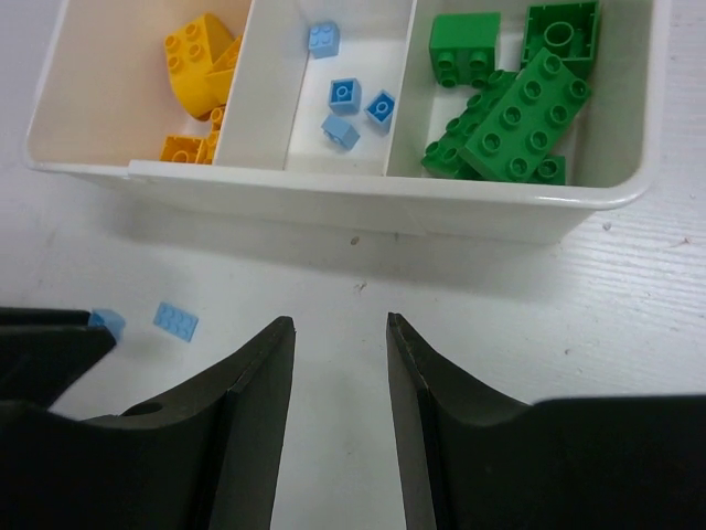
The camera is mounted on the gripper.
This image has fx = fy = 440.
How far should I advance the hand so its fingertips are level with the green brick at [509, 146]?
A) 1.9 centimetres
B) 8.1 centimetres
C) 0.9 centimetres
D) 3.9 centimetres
B) 8.1 centimetres
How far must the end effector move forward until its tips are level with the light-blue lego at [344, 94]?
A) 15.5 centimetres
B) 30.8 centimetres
A) 15.5 centimetres
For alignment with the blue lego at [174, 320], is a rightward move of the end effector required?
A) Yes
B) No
B) No
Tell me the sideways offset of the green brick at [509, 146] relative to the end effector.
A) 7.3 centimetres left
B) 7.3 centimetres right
B) 7.3 centimetres right
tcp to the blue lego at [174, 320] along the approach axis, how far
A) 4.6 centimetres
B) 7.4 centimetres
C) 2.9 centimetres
B) 7.4 centimetres
